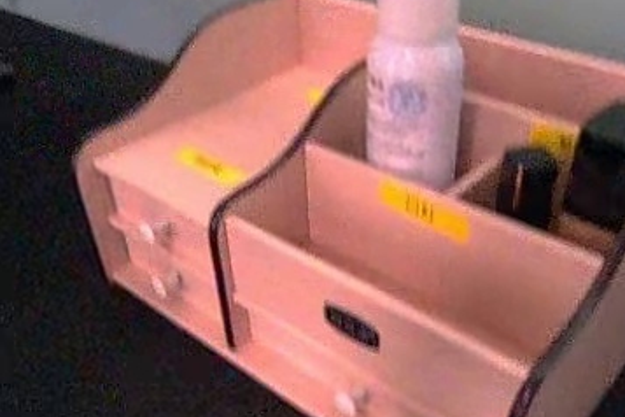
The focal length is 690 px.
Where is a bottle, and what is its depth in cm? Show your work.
Pixel: (414, 63)
Edges: (368, 72), (460, 74)
Span in the image = √((460 - 368)² + (74 - 72)²) = 92 px
Actual span ≈ 4.1 cm
Depth = focal length × actual span / span in the image = 690 × 4.1 / 92 = 30.7 cm
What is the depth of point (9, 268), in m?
0.439
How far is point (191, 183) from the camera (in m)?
0.363
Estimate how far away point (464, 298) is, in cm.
32.4
